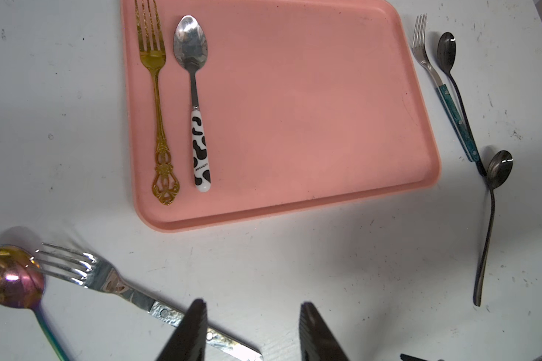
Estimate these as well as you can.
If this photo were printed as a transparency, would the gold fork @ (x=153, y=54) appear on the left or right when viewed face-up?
left
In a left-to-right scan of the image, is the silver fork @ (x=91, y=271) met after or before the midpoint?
before
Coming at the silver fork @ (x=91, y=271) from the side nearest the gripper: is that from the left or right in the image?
right
